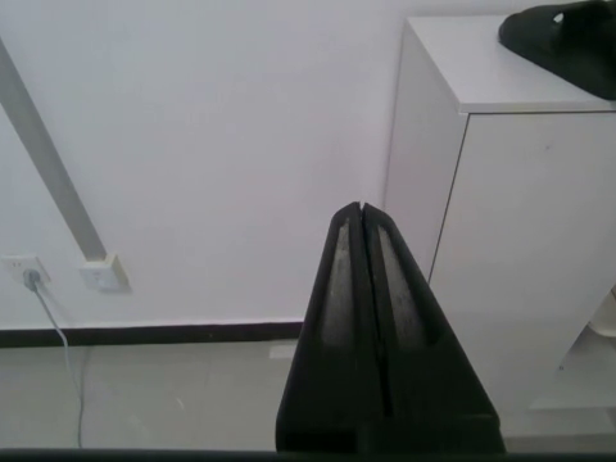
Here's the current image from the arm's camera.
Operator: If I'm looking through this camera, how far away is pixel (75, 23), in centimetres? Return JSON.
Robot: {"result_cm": 51.0}
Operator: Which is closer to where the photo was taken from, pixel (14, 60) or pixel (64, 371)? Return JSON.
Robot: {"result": "pixel (14, 60)"}
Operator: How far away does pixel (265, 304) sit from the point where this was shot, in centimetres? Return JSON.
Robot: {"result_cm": 86.4}
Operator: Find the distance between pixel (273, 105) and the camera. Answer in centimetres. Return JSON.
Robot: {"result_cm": 57.6}
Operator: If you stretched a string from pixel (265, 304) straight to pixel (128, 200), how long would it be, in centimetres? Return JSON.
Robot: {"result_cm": 33.2}
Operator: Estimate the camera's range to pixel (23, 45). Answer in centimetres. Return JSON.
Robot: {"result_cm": 52.7}
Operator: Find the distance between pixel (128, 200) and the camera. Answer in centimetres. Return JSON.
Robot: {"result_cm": 68.3}
